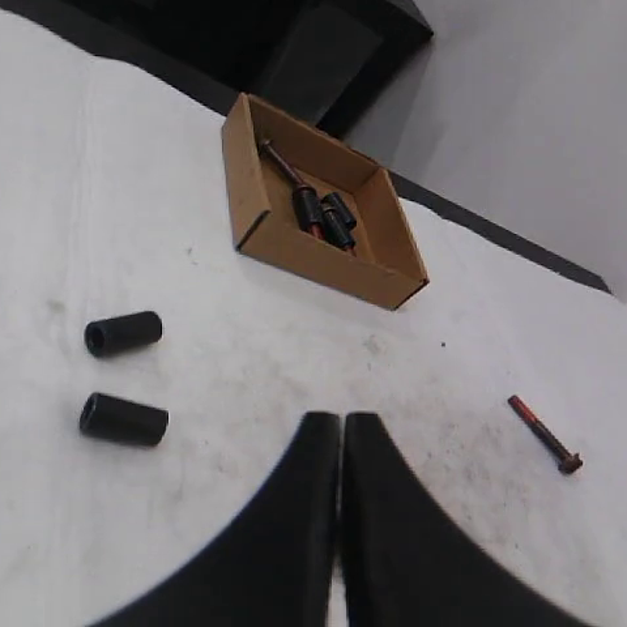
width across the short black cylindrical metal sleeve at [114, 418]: 1.8 cm
